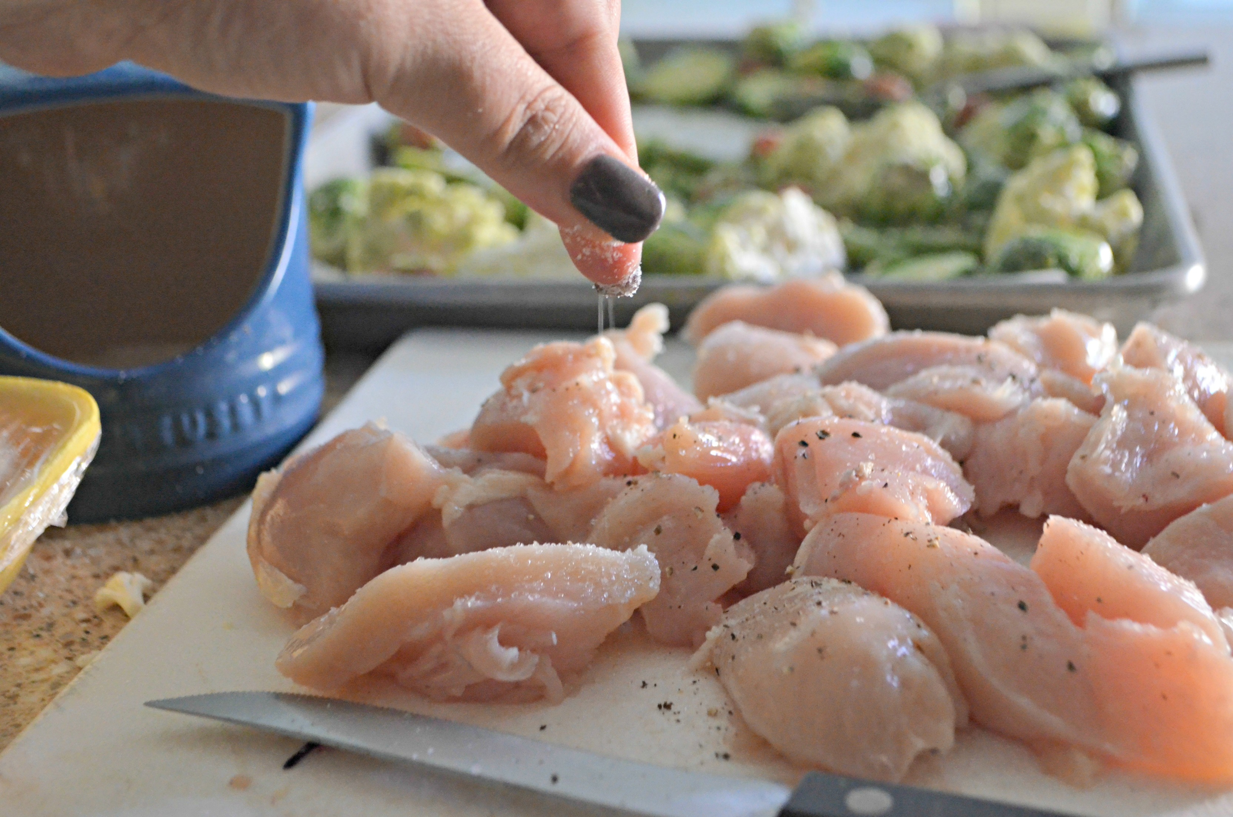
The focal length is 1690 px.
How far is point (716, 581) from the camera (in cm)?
38.0
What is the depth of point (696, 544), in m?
0.385
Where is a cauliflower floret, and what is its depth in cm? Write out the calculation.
Location: (424, 223)
Opposite edges: (355, 235), (505, 216)
Apparent size = √((505 - 355)² + (235 - 216)²) = 151 px
Real size ≈ 5.5 cm
Depth = focal length · real size / apparent size = 1690 · 5.5 / 151 = 61.6 cm
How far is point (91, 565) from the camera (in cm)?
42.3
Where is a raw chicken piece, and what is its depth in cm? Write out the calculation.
Location: (476, 622)
Opposite edges: (276, 663), (657, 589)
Apparent size = √((657 - 276)² + (663 - 589)²) = 388 px
Real size ≈ 8.4 cm
Depth = focal length · real size / apparent size = 1690 · 8.4 / 388 = 36.6 cm
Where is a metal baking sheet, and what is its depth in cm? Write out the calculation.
Location: (905, 304)
Opposite edges: (319, 304), (1195, 242)
Apparent size = √((1195 - 319)² + (304 - 242)²) = 878 px
Real size ≈ 28.0 cm
Depth = focal length · real size / apparent size = 1690 · 28.0 / 878 = 53.9 cm
